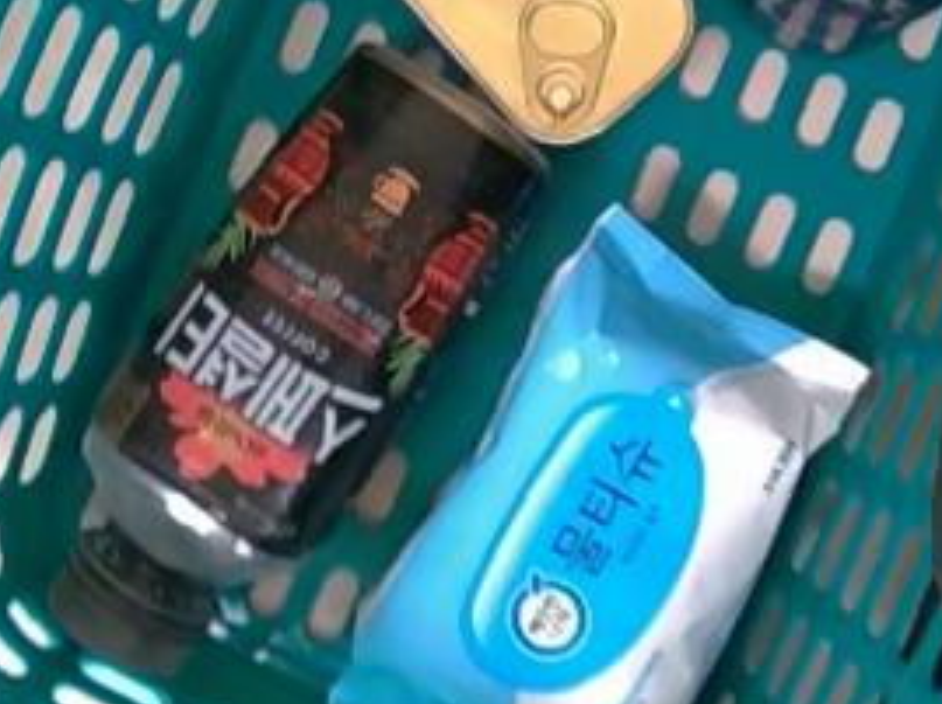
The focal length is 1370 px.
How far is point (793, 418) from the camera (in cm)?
34.4
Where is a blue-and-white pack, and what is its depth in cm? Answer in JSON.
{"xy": [551, 621], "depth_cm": 33.6}
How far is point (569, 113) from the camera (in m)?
0.34
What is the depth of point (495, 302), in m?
0.39
